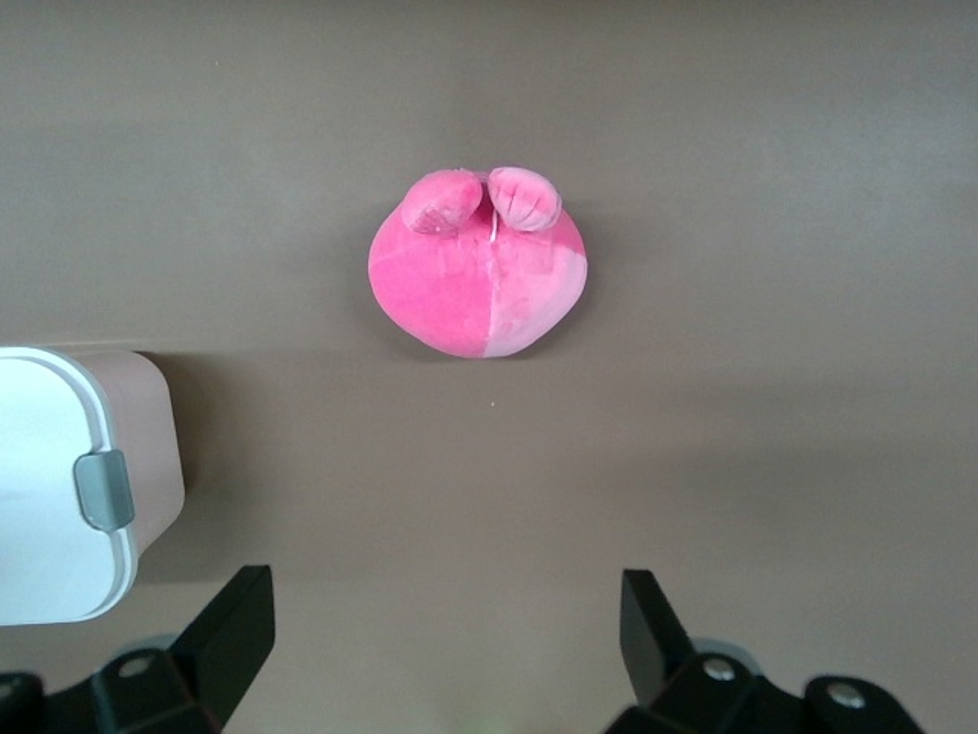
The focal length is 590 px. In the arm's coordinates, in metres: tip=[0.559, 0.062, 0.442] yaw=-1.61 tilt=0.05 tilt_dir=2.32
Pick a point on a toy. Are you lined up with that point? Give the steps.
Toy: pixel (477, 268)
Going straight down, the gripper lands at: (494, 361)
Offset right in the image ≈ -0.009 m
Offset up in the image ≈ 0.091 m
Image right, in the arm's axes = (cos(yaw), sin(yaw)) = (cos(-1.61), sin(-1.61)) = (-0.039, -0.999)
Image up, in the arm's axes = (-sin(yaw), cos(yaw)) = (0.999, -0.039)
Move = offset right × image right + offset up × image up = -0.009 × (-0.039, -0.999) + 0.091 × (0.999, -0.039) = (0.091, 0.005) m
New position = tip + move = (0.559, 0.062) + (0.091, 0.005) = (0.650, 0.067) m
Length of the move = √(0.091² + 0.005²) = 0.091 m
Lined up (within 0.02 m)? 0.091 ≥ 0.02, so no
